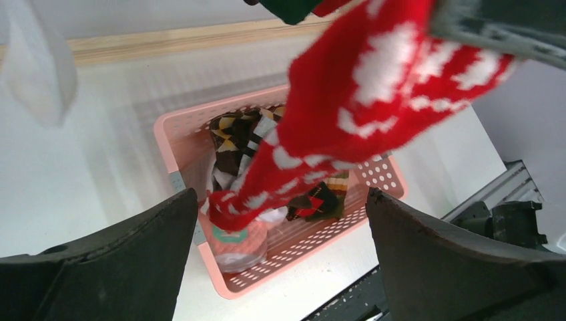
### Let me know the depth of the pink basket at pixel 189,163. No need to be exact.
382 mm

### Quick one: lateral offset from the jaws to the pink basket at pixel 189,163? No need to be exact.
left by 124 mm

### On which side, left or right, of the fingers is the clipped red sock at pixel 382,79?
right

